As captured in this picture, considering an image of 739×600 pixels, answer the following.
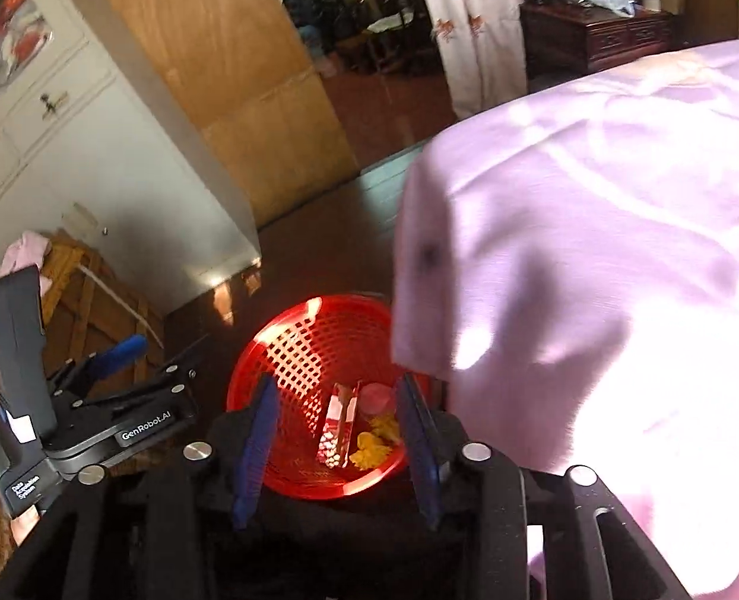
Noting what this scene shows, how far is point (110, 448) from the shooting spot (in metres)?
0.13

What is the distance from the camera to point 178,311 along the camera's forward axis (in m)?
1.32

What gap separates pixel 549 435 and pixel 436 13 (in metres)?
1.69

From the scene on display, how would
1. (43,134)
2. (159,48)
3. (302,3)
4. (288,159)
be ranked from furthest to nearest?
(302,3) > (288,159) > (159,48) > (43,134)

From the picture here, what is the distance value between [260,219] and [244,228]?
1.125 feet

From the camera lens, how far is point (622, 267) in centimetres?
10.2

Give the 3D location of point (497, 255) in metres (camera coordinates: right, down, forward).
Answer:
(0.048, -0.016, 0.130)

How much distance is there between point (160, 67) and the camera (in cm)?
95.8

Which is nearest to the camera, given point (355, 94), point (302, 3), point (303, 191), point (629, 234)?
point (629, 234)

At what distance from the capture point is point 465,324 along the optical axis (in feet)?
0.48

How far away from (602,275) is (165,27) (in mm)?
1435

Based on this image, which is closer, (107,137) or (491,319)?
(491,319)

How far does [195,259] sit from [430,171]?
1.24 metres

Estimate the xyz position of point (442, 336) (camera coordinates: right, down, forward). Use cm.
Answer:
(3.5, 1.7, 17.3)

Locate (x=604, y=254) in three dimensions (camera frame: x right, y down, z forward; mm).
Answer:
(82, -15, 107)

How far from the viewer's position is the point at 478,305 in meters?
0.14

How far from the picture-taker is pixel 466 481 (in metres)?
0.07

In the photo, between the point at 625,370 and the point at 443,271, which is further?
the point at 443,271

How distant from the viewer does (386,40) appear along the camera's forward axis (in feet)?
7.64

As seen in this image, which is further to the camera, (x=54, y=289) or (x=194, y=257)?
(x=194, y=257)

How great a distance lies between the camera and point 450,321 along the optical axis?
157mm

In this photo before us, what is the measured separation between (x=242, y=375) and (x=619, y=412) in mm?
362

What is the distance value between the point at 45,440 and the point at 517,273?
0.22m
